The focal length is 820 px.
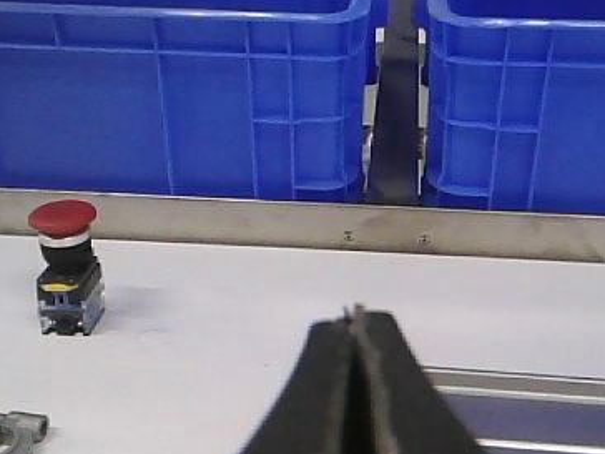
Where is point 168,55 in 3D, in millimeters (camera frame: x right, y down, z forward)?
(-92, -117, 559)

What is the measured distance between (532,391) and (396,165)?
9.44 inches

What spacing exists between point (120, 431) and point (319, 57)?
0.863 feet

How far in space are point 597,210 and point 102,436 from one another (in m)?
0.366

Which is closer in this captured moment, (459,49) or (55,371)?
(55,371)

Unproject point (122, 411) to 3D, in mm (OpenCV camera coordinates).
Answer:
(-94, 96, 446)

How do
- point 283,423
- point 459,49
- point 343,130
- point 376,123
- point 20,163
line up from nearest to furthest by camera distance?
point 283,423 < point 459,49 < point 343,130 < point 20,163 < point 376,123

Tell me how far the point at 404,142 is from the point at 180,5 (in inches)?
12.84

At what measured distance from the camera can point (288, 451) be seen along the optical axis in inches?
3.22

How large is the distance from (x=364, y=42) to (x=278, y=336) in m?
0.207

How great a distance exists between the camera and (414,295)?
547 millimetres

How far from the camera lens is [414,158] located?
645 mm

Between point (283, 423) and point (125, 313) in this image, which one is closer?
point (283, 423)

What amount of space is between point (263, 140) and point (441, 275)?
0.518ft

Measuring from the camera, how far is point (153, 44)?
0.555m

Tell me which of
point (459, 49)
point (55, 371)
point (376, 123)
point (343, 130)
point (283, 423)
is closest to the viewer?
point (283, 423)

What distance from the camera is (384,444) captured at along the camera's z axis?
0.271ft

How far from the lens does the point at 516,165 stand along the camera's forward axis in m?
0.568

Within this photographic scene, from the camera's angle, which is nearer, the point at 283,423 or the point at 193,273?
the point at 283,423

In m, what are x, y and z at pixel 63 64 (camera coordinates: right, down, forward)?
(-0.167, -0.114, 0.575)

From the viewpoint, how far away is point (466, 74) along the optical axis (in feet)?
1.756

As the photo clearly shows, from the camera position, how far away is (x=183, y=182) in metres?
0.618

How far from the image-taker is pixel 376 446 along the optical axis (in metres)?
0.084
